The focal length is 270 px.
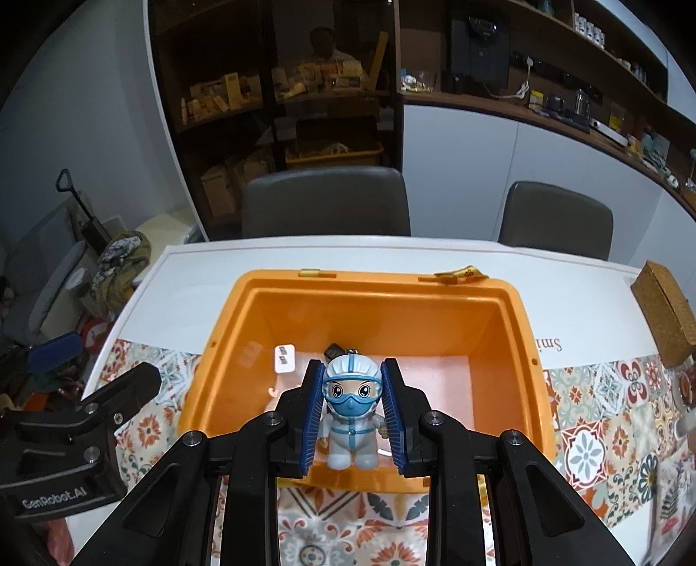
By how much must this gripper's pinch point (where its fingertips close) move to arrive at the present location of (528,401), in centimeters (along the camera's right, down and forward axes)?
(14.5, 4.7, 4.6)

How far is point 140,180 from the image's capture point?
1121mm

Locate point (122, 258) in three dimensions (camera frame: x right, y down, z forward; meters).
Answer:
(-1.105, -0.199, 0.931)

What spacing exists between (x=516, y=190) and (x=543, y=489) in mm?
583

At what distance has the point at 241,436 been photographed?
6.5cm

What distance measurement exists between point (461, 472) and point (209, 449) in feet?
0.232

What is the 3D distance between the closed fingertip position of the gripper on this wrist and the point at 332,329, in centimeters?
18.5

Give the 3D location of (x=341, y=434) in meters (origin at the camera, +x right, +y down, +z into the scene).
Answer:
(-0.004, 0.057, 0.104)

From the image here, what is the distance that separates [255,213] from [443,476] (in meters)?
0.613

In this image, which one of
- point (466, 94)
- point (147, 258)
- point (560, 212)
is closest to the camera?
point (560, 212)

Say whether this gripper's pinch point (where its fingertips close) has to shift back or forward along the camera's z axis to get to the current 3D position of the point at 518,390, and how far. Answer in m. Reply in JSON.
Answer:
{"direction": "forward", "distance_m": 0.059}

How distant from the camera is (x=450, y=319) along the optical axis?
278mm

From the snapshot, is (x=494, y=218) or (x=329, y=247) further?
(x=494, y=218)

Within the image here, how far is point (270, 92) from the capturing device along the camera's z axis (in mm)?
655

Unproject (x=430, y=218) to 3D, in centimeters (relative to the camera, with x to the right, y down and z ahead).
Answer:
(28.2, -29.3, 90.4)

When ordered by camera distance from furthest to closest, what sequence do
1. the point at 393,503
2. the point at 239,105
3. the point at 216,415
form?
the point at 239,105
the point at 393,503
the point at 216,415

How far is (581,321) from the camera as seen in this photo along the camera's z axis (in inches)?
14.60

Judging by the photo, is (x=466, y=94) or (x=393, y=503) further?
(x=466, y=94)

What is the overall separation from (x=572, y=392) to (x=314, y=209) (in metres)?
0.608

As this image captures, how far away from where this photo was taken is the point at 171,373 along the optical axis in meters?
0.354

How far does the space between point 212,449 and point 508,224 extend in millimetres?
609

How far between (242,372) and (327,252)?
0.328 meters

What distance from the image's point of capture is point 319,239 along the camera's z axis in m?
0.547

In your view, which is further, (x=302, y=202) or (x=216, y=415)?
(x=302, y=202)

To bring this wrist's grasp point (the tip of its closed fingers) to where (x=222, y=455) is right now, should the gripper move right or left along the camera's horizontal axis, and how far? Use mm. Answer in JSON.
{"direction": "left", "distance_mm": 39}

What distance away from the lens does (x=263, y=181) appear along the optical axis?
536 millimetres

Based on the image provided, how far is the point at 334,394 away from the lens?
0.345 ft
